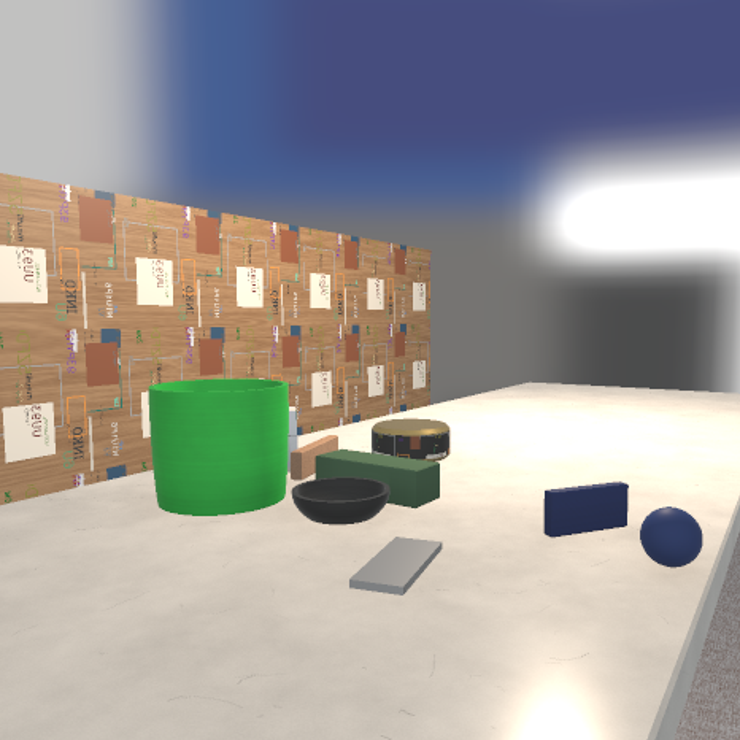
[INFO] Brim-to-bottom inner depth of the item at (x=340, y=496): 16 mm
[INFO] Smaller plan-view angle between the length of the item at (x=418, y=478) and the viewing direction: 53 deg
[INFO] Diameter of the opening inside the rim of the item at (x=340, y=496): 68 mm
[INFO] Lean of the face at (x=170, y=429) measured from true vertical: 1 deg
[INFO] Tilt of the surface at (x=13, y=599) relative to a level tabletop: 0 deg
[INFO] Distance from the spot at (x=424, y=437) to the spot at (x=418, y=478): 157 mm
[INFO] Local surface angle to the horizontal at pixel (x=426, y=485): 90 deg
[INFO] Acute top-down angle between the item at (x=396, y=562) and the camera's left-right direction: 68 deg
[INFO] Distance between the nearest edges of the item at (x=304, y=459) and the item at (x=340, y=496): 76 mm
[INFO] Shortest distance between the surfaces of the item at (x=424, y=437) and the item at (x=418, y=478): 86 mm
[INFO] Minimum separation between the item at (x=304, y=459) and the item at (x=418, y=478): 32 mm
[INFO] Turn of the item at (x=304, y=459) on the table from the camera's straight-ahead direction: 19 deg
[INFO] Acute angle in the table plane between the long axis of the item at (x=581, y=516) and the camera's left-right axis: 19 deg
